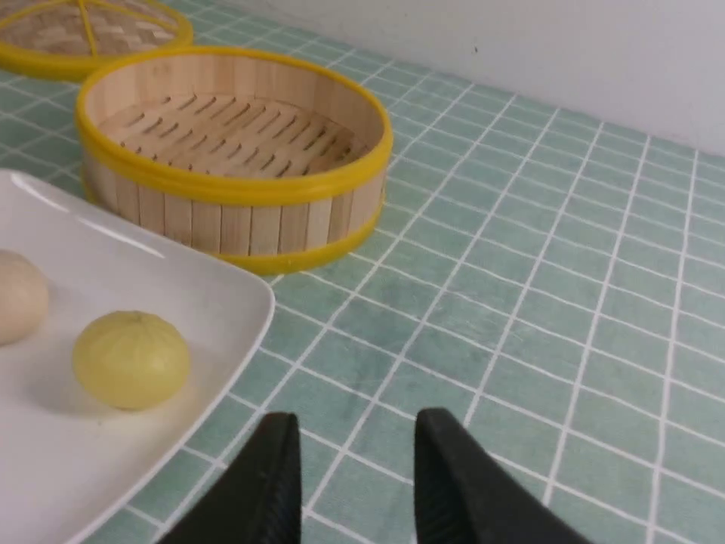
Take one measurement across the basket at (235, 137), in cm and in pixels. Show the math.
Real size ≈ 22.7 cm
Edges: (81, 88), (381, 206)
Size in the image = √((381 - 81)² + (206 - 88)²) = 322 px
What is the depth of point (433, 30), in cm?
77.6
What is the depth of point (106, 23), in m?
0.693
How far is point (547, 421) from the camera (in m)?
0.378
